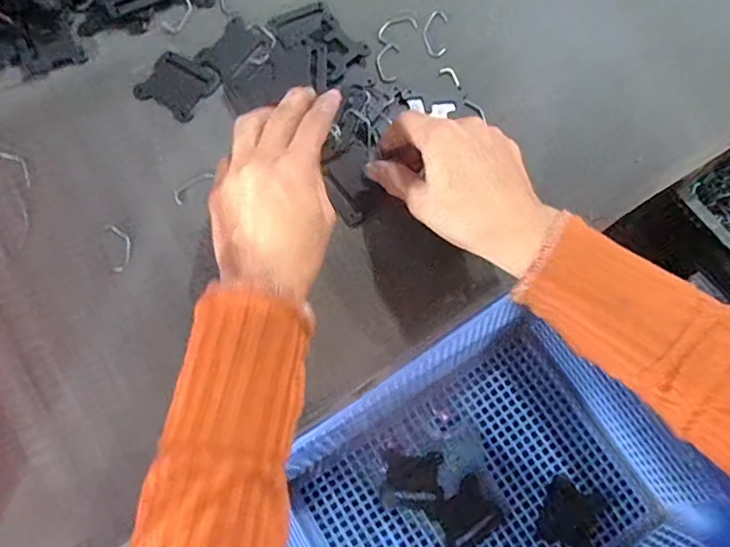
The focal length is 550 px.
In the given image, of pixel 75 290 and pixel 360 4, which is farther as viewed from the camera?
pixel 360 4

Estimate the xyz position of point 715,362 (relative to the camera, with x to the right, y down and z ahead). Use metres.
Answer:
(0.178, 0.045, 0.278)

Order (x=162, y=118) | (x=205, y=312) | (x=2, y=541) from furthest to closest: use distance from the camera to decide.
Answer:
(x=162, y=118), (x=2, y=541), (x=205, y=312)

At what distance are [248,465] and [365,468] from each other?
216 mm

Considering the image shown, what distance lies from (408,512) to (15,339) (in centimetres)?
31.3

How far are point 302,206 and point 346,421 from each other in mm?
222

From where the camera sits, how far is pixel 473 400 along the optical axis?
1.593 feet

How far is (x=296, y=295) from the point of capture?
0.30 metres

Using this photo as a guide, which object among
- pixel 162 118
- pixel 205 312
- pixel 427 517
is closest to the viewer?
pixel 205 312

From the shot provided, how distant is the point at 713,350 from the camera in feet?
0.92

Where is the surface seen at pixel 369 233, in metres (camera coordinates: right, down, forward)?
(0.003, -0.028, 0.382)

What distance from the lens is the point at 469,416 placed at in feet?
1.58

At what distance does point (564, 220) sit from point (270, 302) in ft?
0.56

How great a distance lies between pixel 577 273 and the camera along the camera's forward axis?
0.956 feet

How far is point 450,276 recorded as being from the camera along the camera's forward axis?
1.235 feet

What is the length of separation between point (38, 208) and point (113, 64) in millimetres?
123

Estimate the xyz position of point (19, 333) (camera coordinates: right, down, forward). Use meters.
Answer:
(-0.216, 0.037, 0.360)

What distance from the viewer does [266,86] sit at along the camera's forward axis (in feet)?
1.35

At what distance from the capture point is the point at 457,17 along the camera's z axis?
434 millimetres

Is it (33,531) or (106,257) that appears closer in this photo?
(33,531)

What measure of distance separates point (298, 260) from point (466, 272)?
126 mm

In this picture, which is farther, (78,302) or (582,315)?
(78,302)

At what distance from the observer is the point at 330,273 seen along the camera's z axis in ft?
1.23
